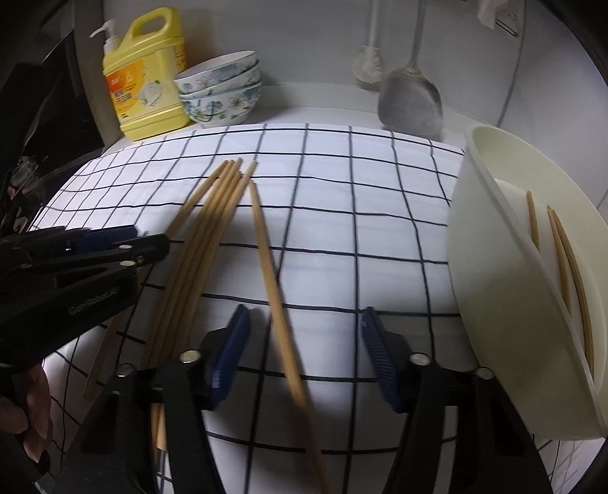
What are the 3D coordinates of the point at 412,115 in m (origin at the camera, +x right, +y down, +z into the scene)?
(0.139, -0.188, 0.239)

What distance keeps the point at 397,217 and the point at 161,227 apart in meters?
0.188

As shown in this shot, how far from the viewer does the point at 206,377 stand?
6.6 cm

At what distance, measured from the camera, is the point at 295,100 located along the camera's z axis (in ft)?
1.022

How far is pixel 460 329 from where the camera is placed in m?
0.119

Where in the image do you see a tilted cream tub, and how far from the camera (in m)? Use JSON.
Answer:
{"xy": [486, 266], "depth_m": 0.086}

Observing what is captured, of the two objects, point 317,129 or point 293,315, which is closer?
point 293,315

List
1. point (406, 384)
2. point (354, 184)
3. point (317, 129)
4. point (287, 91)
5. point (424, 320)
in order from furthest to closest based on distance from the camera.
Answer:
point (287, 91) > point (317, 129) > point (354, 184) > point (424, 320) > point (406, 384)

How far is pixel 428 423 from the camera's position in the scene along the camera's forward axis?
0.045 m

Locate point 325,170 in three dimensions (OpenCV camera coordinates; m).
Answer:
(0.018, -0.081, 0.202)

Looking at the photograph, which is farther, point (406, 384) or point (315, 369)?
point (315, 369)

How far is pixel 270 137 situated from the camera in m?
0.224

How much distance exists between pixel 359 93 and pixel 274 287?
336 millimetres

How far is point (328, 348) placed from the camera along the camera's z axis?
115 millimetres

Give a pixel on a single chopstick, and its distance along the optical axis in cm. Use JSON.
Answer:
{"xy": [265, 247], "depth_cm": 15.0}

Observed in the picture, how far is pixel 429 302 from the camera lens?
13.0 cm

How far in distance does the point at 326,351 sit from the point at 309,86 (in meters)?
0.364

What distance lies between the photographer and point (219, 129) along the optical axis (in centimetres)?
23.5

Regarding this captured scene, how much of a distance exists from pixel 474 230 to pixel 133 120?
44.1 centimetres
